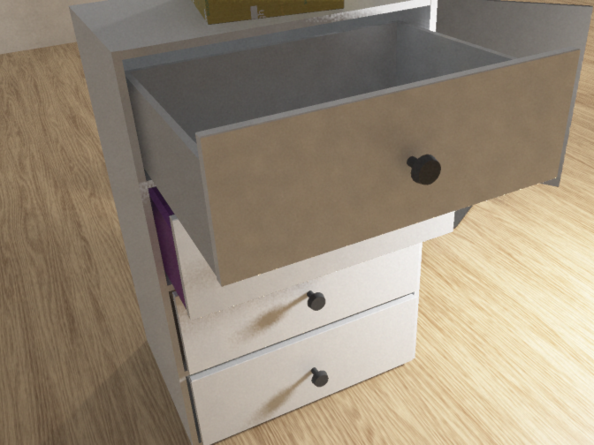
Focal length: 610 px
What's the depth of the spot at 26,190 in this frame (metres)? Answer: 1.759
What's the camera's distance to the spot at 159,375 (metres)? Answer: 1.095
dist the spot at 95,418 to the spot at 300,406 (metres)? Answer: 0.342
